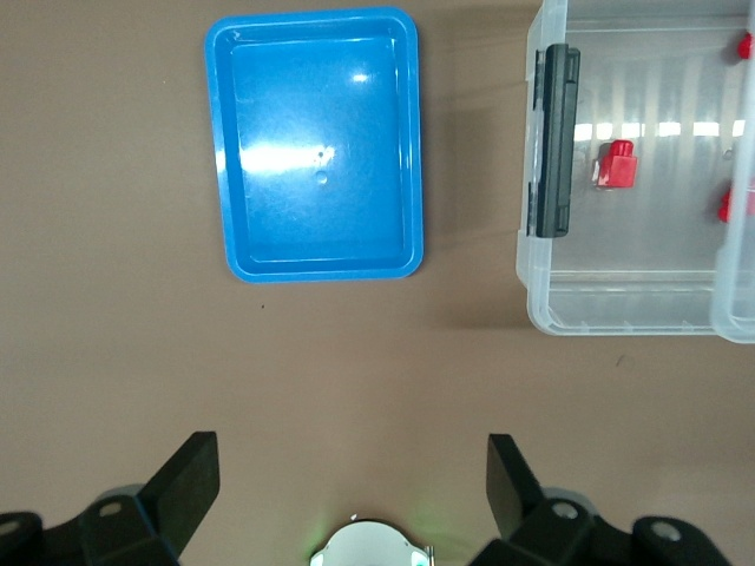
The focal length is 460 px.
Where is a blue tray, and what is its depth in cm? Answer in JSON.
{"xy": [315, 140], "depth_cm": 60.7}
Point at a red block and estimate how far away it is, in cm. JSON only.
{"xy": [614, 164], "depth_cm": 56.4}
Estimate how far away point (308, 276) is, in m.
0.625
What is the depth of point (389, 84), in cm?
59.0
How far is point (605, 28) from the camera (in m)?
0.561
